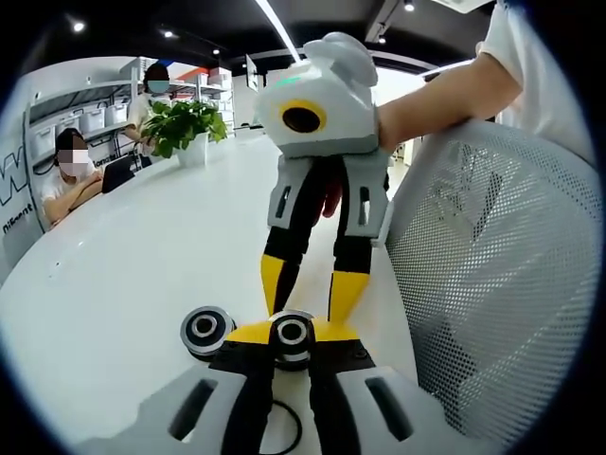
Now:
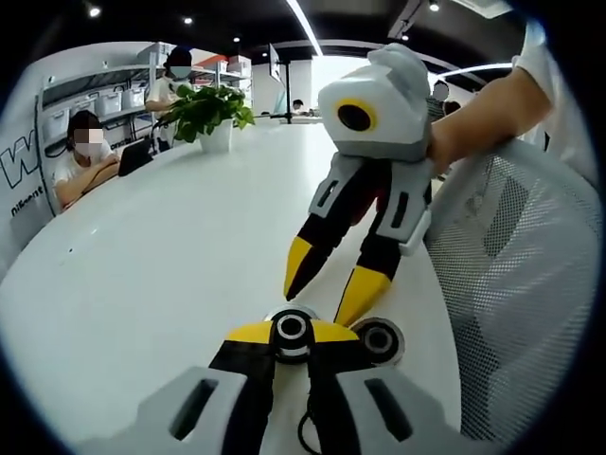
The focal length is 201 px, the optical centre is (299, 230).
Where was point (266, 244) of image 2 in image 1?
[222, 249]
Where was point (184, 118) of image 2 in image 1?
[160, 134]
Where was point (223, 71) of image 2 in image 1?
[204, 84]
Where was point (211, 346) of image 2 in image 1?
[163, 342]
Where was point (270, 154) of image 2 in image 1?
[242, 164]
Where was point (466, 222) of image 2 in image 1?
[429, 210]
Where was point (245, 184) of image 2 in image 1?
[213, 195]
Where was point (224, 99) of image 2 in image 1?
[198, 113]
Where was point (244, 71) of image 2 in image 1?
[225, 83]
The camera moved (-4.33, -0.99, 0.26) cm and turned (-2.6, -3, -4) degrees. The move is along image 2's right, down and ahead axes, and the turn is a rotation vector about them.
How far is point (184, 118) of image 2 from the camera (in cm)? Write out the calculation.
In image 1: (160, 134)
Lens distortion: too large to triangulate
Depth by eye ≈ 56.6 cm
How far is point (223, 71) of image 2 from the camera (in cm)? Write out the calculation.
In image 1: (204, 84)
Lens distortion: too large to triangulate
Depth by eye ≈ 260.4 cm
